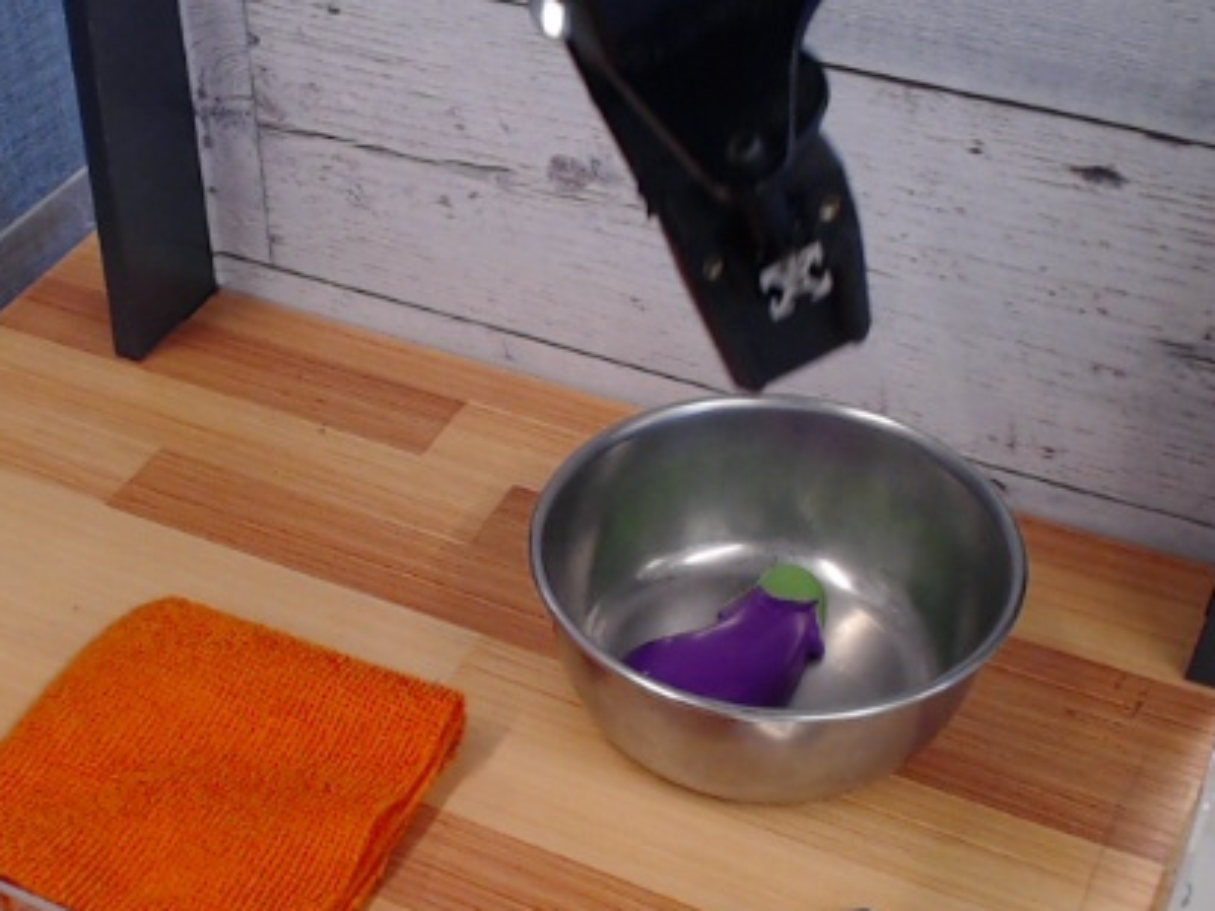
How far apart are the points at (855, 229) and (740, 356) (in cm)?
3.1
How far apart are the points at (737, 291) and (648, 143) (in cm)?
7.2
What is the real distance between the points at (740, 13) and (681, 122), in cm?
2.3
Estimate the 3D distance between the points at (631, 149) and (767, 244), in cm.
8.3
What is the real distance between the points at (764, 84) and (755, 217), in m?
0.020
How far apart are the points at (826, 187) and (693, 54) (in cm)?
3.0
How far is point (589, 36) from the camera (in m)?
0.299
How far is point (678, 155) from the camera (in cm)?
36.1
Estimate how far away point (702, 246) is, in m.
0.288
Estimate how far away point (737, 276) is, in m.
0.295
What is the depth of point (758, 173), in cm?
26.8
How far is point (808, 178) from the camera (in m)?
0.283
